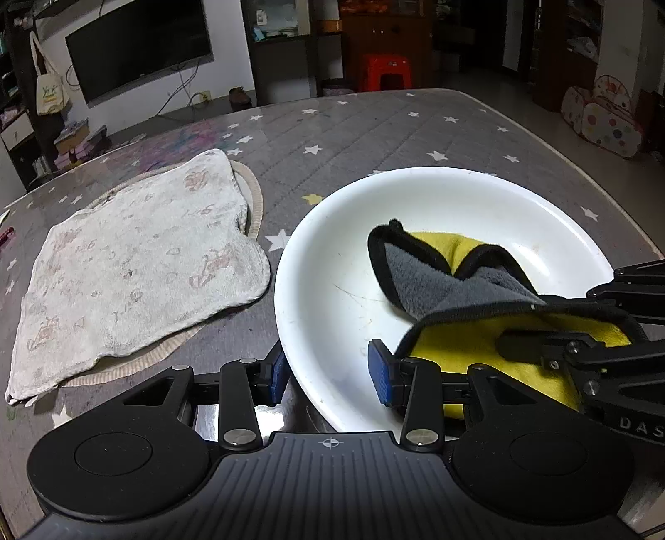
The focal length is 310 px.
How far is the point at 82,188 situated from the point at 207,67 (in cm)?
191.3

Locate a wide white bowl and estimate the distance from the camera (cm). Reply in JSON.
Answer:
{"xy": [457, 200], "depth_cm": 22.9}

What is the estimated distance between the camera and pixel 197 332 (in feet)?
0.63

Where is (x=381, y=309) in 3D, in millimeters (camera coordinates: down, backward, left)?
(23, -190, -31)

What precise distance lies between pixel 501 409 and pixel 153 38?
243.3 cm

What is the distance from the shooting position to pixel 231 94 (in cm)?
165.3

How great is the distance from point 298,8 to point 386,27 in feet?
2.57

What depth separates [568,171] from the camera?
0.32 metres

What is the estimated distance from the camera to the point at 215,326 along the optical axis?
19.5 centimetres

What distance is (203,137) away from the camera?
1.409 ft

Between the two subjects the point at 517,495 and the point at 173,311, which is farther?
the point at 173,311

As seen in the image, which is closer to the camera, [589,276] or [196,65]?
[589,276]

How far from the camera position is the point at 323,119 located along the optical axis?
0.43m

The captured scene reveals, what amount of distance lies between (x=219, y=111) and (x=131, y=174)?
1.61 m

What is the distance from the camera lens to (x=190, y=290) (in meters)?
0.22

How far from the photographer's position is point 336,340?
15.9 cm

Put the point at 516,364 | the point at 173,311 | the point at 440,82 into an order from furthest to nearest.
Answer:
the point at 440,82
the point at 173,311
the point at 516,364

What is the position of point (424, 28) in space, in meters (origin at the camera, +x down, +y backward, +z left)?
(-1.877, -1.755, -0.723)

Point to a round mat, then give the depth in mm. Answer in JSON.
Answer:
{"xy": [254, 200], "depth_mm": 293}

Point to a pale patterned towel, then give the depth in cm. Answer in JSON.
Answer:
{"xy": [137, 266], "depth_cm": 24.5}
